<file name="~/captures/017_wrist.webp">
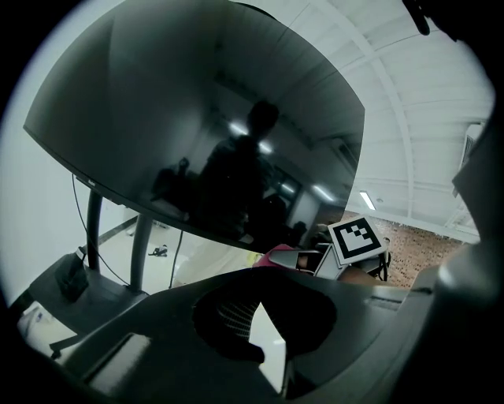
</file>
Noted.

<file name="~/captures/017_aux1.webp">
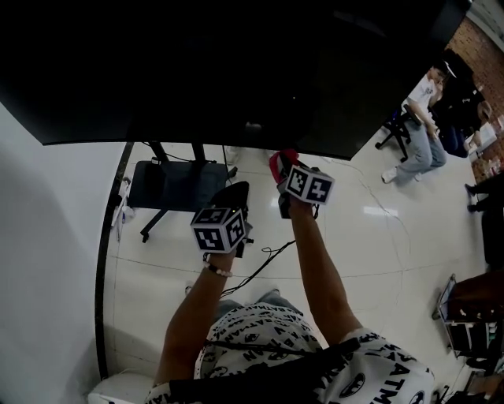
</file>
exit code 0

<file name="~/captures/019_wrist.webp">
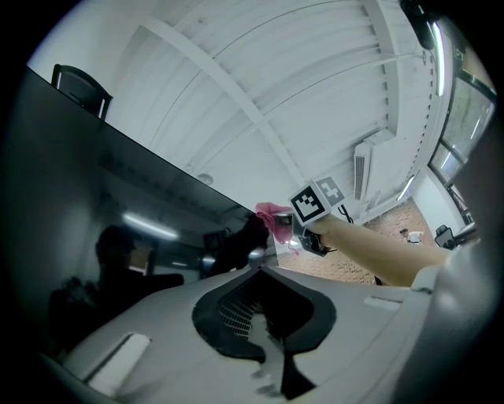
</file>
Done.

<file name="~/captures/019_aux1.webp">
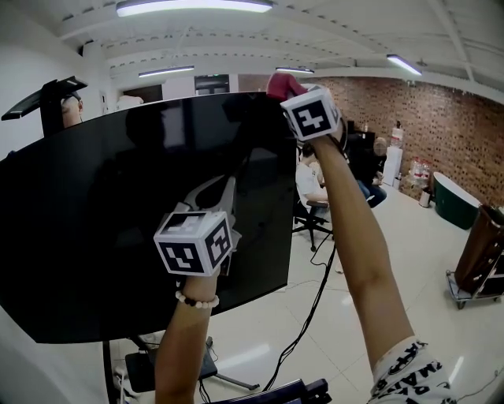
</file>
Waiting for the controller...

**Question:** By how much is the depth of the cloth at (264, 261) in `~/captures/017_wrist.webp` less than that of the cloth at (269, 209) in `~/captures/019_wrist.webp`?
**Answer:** 118 mm

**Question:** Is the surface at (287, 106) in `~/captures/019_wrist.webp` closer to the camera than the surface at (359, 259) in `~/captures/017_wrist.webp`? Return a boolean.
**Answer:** false

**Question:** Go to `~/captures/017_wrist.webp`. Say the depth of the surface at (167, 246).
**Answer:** 1411 mm

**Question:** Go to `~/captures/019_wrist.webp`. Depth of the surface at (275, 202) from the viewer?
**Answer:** 2425 mm

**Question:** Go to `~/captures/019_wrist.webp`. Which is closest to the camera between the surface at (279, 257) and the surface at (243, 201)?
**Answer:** the surface at (243, 201)

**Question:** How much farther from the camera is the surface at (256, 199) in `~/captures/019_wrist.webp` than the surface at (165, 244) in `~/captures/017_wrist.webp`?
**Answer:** 873 mm

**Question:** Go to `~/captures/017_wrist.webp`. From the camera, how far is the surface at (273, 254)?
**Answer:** 215 mm

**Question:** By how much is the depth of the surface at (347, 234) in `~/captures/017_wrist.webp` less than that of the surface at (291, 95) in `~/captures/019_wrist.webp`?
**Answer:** 784 mm

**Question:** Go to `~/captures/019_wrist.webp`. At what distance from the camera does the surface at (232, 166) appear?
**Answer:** 1615 mm

